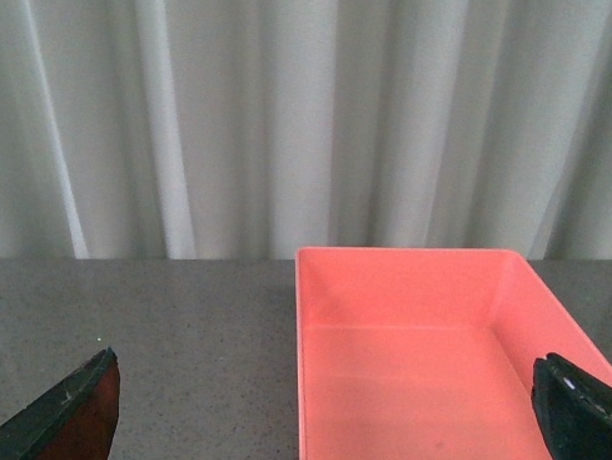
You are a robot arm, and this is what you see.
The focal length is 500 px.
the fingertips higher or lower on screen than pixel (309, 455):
higher
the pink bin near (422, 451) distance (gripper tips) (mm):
364
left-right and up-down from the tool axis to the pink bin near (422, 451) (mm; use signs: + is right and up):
(113, -281)
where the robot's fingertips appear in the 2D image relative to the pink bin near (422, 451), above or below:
above
